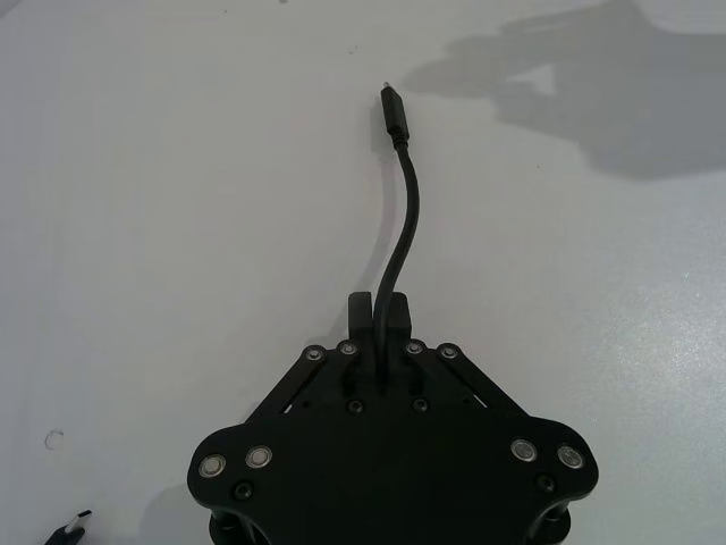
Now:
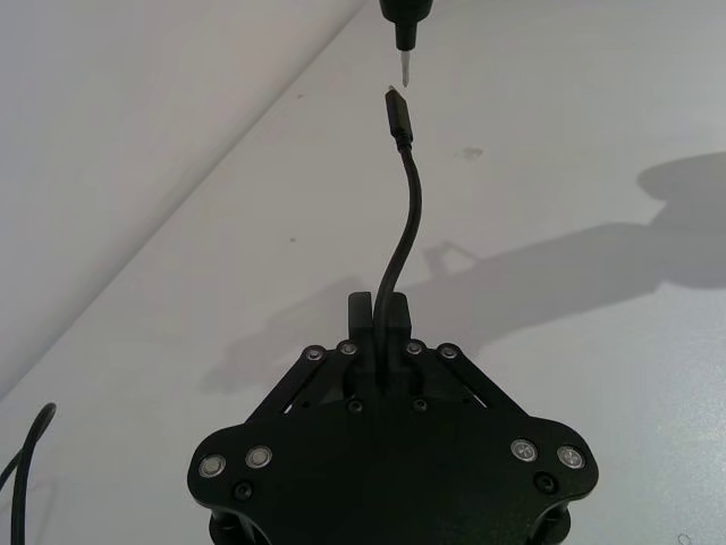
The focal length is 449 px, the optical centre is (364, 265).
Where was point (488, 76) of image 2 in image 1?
out of view
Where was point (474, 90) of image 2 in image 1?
out of view
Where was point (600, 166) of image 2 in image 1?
out of view
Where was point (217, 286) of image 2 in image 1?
[169, 55]
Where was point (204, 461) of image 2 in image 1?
on the gripper
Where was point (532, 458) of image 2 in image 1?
on the gripper
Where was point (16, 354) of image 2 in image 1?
out of view
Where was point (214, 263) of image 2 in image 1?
[167, 20]
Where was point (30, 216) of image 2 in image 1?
out of view
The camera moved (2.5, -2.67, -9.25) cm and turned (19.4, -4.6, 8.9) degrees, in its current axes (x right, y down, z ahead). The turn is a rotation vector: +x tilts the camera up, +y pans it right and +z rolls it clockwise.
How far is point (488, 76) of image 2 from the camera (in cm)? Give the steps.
Same point in image 1: out of view, so can't triangulate
Depth by eye ≈ 44.3 cm
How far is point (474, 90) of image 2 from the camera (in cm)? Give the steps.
Same point in image 1: out of view, so can't triangulate
Depth by eye ≈ 43.5 cm
